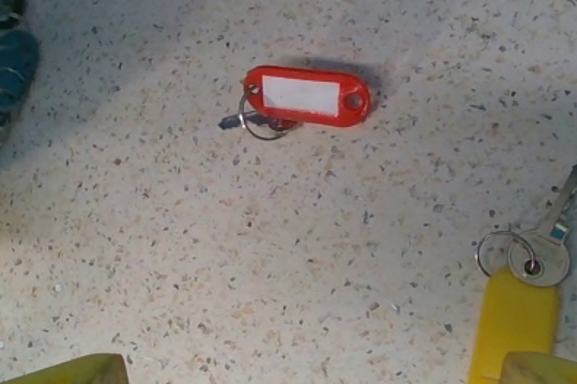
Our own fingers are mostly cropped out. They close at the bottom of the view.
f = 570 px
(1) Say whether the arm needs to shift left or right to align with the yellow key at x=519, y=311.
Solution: right
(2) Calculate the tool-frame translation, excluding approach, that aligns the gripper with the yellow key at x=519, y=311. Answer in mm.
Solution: right by 65, down by 45
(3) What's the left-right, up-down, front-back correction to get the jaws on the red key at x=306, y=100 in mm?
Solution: left by 1, up by 1, forward by 137
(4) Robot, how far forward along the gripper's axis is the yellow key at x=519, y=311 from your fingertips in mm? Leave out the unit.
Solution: 71
